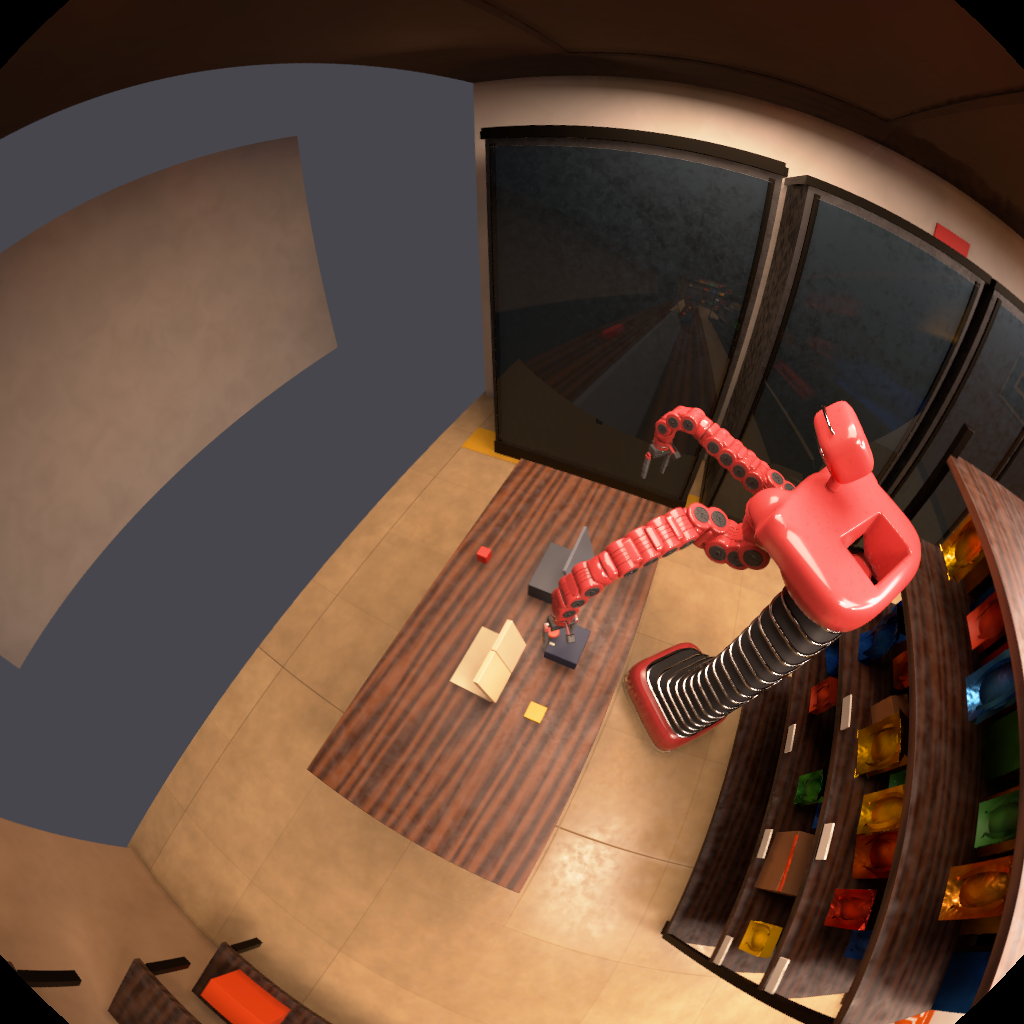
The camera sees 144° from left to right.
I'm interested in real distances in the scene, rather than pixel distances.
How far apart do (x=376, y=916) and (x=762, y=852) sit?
1739 millimetres

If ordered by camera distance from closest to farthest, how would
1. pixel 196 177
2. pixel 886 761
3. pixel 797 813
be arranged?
pixel 886 761 → pixel 797 813 → pixel 196 177

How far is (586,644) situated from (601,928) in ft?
4.950

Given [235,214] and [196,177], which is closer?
[196,177]

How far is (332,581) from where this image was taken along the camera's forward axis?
250.5 centimetres

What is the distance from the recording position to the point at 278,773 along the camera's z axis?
65.02 inches

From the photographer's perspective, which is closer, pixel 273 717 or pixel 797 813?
pixel 797 813

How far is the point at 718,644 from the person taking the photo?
217.7cm

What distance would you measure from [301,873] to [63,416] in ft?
12.843

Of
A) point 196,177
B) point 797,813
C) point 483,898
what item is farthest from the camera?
point 196,177

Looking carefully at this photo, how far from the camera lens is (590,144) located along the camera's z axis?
1.420 meters

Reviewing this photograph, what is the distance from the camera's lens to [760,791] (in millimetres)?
1485

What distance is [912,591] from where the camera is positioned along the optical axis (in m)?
0.843

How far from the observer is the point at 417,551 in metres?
2.674

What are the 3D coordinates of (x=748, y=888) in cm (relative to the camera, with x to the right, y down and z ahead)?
(86.9, 138.3, 85.2)

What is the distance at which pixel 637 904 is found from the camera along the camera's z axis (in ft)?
4.061

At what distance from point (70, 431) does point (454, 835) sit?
165.61 inches

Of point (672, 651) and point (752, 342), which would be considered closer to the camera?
point (672, 651)

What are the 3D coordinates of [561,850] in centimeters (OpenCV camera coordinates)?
(23.7, 161.9, 147.0)

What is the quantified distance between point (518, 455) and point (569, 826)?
2.596 meters

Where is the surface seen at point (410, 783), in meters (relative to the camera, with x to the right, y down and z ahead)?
(-0.323, 0.865, 1.073)

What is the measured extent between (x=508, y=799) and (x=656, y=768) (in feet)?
3.623

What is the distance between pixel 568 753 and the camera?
1.147 meters
